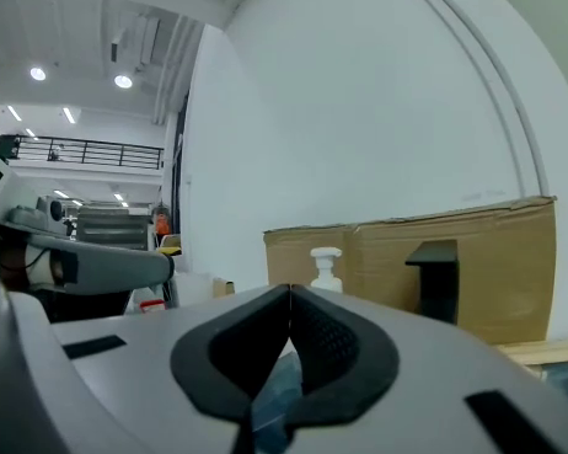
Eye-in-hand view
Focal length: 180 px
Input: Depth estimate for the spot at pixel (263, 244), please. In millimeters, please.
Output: Roughly 621 mm from the viewpoint.
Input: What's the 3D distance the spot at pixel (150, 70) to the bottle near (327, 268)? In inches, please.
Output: Roughly 252.3 in.
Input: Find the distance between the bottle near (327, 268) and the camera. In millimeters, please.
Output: 264 mm.
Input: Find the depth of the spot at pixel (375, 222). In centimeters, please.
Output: About 29.3 cm from the camera.
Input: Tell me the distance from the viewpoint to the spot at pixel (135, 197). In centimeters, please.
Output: Maybe 502.8 cm.
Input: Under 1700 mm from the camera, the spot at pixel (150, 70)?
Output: No
